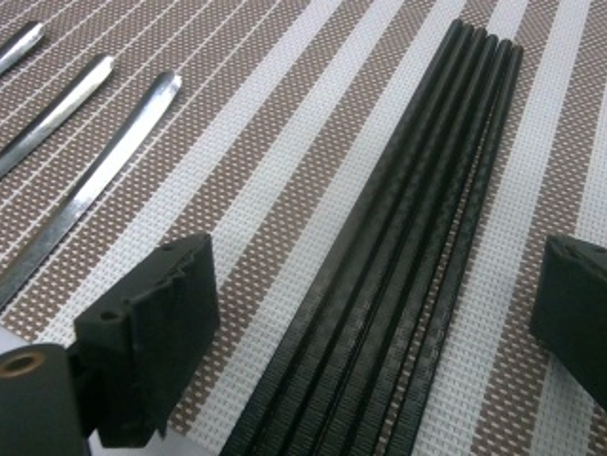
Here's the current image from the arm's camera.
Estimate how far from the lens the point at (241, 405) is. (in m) 0.094 meters.
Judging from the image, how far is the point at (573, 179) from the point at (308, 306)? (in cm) 8.7 centimeters.
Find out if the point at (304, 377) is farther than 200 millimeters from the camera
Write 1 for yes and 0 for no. 0
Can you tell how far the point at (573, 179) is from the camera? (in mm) 116 millimeters.
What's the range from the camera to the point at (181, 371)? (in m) 0.074 meters.
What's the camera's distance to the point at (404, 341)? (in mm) 95 millimeters.
